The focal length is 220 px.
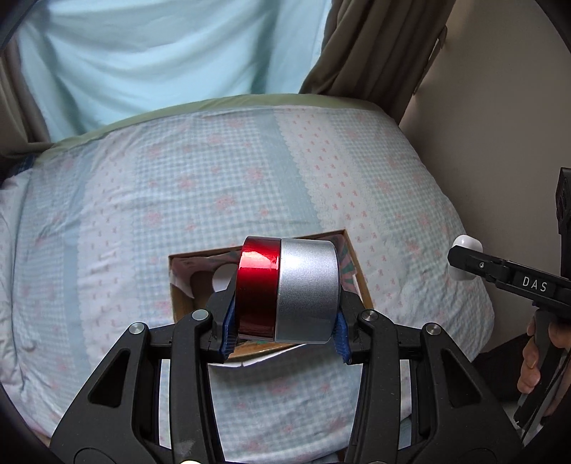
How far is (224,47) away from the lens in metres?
0.62

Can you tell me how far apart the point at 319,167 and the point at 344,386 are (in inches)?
20.57

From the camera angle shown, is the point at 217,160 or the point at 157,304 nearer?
the point at 157,304

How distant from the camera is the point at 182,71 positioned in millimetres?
639

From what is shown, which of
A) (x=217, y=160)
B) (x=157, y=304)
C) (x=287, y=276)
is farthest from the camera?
(x=217, y=160)

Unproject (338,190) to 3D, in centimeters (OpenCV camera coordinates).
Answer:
(13.1, -7.1, 54.1)

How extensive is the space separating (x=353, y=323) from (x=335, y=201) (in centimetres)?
46.8

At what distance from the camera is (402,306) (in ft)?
1.41

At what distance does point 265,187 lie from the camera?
505 mm

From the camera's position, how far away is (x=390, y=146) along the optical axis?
26.30 inches

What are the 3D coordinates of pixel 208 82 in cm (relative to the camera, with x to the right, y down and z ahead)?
(-31.5, -55.9, 73.4)

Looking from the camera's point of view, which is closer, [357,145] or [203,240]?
[203,240]

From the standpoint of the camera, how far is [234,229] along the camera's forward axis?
44.9 centimetres

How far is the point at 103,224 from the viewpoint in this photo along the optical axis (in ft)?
1.27

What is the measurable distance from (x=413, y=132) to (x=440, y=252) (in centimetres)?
61.7

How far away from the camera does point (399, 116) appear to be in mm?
852

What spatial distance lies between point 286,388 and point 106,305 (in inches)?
15.60

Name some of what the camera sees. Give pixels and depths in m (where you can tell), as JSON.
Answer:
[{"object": "open cardboard box", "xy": [353, 261], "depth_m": 0.369}, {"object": "white case", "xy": [468, 245], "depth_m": 0.146}, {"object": "light blue curtain", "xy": [143, 54]}, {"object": "beige wall", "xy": [500, 125]}]
